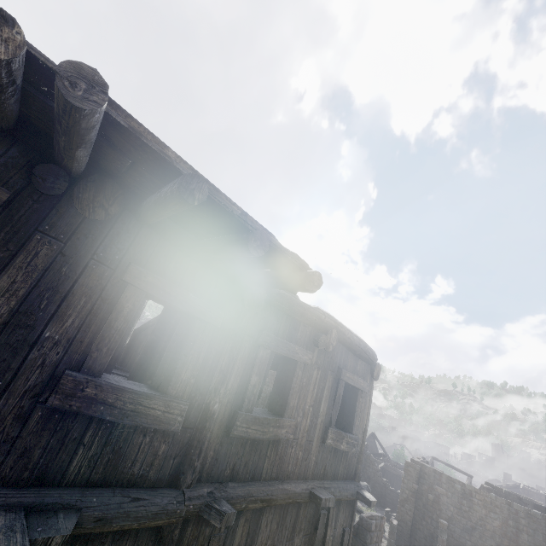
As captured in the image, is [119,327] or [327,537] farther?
[327,537]

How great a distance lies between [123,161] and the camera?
224 cm

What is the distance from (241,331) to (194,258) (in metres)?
1.22

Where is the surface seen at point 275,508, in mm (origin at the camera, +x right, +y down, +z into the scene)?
(32, 3547, 4105)

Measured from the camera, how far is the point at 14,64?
1.42 m

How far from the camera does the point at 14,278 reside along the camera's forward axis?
7.35 feet

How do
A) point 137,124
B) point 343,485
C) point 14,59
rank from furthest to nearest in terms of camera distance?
point 343,485, point 137,124, point 14,59

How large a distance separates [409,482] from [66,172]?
3316 cm

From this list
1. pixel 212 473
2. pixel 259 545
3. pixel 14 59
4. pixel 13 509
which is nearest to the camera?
pixel 14 59

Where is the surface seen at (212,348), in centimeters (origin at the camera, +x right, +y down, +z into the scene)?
(-79, 98, 355)

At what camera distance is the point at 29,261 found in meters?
2.31

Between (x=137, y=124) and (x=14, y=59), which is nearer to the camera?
(x=14, y=59)

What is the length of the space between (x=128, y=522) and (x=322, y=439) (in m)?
3.49

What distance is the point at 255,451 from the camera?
3957 millimetres

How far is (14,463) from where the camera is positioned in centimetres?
217

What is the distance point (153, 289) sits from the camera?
9.73ft

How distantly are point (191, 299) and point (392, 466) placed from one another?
49.3 m

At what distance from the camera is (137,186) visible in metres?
2.63

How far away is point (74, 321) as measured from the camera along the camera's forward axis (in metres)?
2.52

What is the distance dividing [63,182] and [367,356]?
636 centimetres

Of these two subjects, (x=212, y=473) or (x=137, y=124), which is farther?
(x=212, y=473)

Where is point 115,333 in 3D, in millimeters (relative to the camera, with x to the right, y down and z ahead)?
(-1574, 602, 2730)

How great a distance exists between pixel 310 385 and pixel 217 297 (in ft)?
8.36
